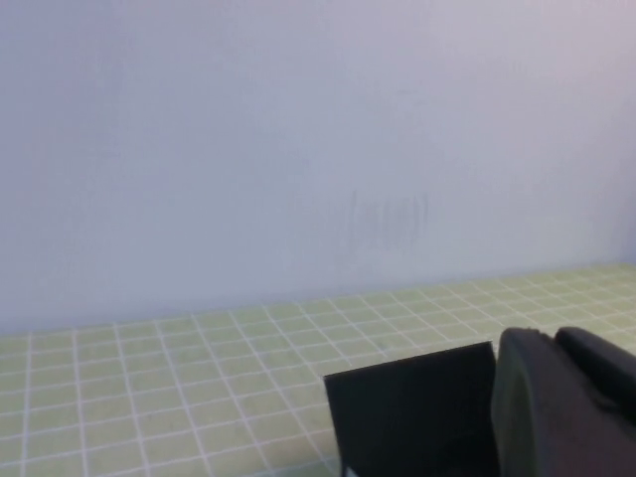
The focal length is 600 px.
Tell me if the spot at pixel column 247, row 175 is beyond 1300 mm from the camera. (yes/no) No.
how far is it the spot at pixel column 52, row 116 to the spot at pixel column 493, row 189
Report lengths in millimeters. Approximately 588 mm.
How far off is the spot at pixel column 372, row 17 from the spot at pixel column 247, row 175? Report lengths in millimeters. Approximately 239 mm.
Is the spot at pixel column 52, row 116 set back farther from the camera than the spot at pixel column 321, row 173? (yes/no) No.
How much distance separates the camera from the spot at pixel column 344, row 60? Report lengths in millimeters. Approximately 724 mm.
